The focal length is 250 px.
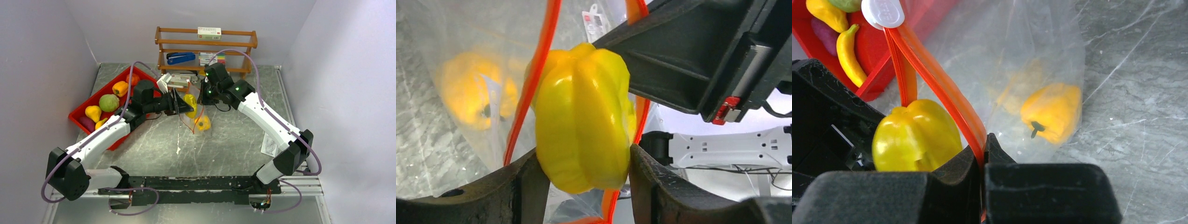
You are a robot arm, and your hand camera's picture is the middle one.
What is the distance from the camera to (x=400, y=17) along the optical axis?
0.293 meters

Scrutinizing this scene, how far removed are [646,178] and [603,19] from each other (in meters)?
0.586

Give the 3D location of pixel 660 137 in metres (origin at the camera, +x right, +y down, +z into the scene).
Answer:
(0.134, 0.051, 0.504)

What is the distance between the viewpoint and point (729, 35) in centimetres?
11.9

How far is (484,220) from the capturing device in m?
0.069

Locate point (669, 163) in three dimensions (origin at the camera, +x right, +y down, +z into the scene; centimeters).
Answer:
(14.5, 9.9, 48.4)

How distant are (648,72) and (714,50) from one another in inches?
1.43

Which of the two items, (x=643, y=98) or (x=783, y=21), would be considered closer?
(x=783, y=21)

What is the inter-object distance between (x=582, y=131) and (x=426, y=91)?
0.282m

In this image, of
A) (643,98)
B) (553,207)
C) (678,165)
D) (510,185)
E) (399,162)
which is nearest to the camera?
(510,185)

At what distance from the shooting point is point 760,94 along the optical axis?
0.126m

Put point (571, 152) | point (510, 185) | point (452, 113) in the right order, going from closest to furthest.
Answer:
1. point (510, 185)
2. point (571, 152)
3. point (452, 113)

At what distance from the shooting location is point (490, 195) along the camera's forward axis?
7.3cm

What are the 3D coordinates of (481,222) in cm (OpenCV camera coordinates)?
(-3.0, 3.0, 6.8)

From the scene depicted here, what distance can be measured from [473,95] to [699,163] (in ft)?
1.292

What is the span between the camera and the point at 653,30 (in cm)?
13.1

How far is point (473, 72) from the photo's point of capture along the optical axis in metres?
0.354

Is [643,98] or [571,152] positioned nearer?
[571,152]

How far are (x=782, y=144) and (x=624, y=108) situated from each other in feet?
1.304

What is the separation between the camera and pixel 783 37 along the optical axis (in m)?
0.107

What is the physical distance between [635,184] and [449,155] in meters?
0.277

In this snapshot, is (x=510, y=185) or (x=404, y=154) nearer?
(x=510, y=185)

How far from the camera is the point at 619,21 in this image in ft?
2.253
